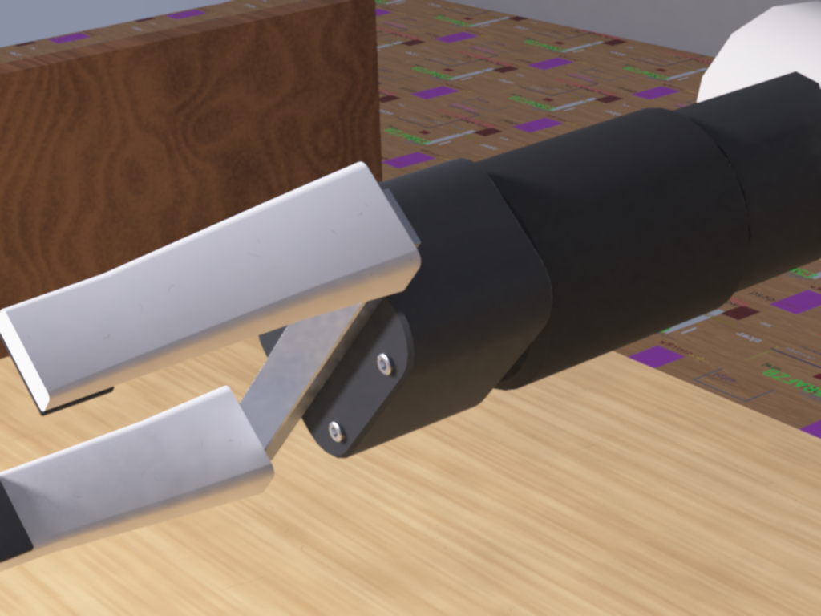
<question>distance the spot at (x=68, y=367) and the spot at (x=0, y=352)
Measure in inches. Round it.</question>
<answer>29</answer>
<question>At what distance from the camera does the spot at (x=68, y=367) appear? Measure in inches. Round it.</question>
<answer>15</answer>
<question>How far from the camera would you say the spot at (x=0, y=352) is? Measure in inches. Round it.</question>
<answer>43</answer>
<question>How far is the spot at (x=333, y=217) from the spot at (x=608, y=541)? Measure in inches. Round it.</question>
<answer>19</answer>
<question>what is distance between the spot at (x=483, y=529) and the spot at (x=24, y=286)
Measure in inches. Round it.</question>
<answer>13</answer>
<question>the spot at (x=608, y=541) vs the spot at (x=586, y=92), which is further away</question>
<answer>spot at (x=586, y=92)</answer>
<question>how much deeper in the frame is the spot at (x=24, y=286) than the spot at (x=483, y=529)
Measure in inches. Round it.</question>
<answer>8</answer>
